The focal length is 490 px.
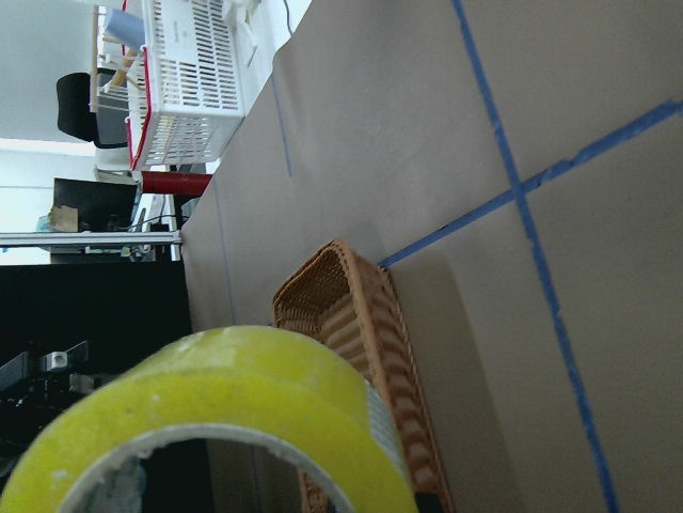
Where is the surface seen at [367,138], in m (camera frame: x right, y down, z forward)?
(0.030, -0.139, 0.591)

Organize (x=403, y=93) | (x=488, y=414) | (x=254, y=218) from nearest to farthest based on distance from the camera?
(x=488, y=414), (x=403, y=93), (x=254, y=218)

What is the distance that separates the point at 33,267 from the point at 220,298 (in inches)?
22.17

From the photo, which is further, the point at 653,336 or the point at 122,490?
the point at 653,336

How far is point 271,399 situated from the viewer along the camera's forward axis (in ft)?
0.306

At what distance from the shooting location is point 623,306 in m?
0.330

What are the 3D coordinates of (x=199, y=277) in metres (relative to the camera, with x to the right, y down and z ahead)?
(-0.392, 0.061, 1.345)

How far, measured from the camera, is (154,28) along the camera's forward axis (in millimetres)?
1191

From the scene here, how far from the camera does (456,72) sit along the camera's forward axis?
45.8 centimetres

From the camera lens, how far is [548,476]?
38.7 centimetres

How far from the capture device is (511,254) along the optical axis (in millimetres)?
411

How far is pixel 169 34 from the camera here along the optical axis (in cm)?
120.2

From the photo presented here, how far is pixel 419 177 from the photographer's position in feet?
1.675

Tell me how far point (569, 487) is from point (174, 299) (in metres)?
1.274

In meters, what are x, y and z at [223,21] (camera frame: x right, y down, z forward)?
(-0.309, -0.602, 1.276)

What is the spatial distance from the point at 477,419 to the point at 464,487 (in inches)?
2.91

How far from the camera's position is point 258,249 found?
0.932 m

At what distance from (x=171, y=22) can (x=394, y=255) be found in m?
0.994

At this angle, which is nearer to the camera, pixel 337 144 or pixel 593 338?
pixel 593 338

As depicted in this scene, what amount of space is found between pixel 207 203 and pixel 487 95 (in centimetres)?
93.3

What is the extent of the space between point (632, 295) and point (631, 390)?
0.209 feet

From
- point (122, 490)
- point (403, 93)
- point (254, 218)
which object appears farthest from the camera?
point (254, 218)

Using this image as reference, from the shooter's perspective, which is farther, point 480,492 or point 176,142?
point 176,142
